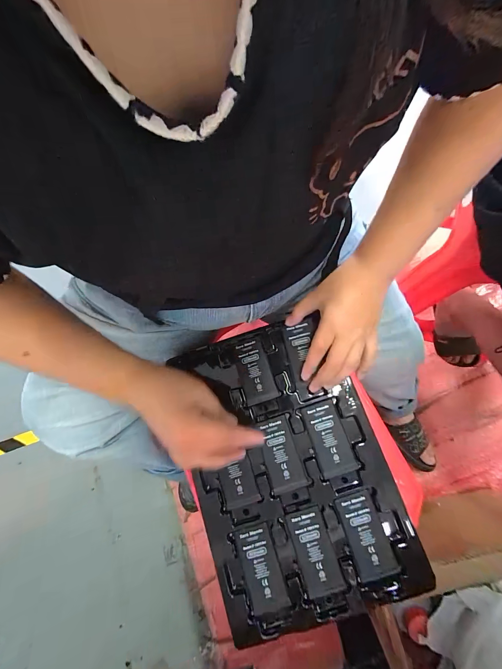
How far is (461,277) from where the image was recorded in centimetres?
52.1

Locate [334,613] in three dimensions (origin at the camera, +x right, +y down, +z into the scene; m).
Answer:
(0.088, 0.295, 0.304)

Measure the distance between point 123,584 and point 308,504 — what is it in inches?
33.12

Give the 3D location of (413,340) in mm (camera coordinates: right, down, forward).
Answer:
(269, 11, 474)

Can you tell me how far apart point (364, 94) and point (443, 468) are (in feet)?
3.052

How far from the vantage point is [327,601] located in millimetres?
308

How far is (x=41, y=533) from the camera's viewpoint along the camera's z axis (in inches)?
34.23

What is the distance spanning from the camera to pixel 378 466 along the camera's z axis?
33.6 centimetres

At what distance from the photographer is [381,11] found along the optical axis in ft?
0.371

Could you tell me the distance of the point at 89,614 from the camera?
2.712 ft

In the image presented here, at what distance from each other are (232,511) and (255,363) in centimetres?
17.9

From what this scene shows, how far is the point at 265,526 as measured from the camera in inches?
13.17

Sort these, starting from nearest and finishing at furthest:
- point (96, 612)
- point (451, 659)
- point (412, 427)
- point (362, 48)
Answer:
1. point (362, 48)
2. point (451, 659)
3. point (412, 427)
4. point (96, 612)

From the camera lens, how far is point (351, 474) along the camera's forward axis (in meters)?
0.336

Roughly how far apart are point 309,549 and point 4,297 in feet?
1.302

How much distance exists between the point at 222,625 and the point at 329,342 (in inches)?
34.72

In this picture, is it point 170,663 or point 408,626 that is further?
point 170,663

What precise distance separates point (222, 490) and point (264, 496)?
2.05 inches

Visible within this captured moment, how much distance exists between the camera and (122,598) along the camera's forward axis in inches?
32.04

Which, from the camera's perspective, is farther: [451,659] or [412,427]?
[412,427]

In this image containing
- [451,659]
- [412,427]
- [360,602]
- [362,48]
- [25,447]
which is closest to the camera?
[362,48]

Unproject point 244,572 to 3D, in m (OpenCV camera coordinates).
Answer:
(-0.007, 0.270, 0.324)

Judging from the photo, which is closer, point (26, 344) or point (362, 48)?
point (362, 48)
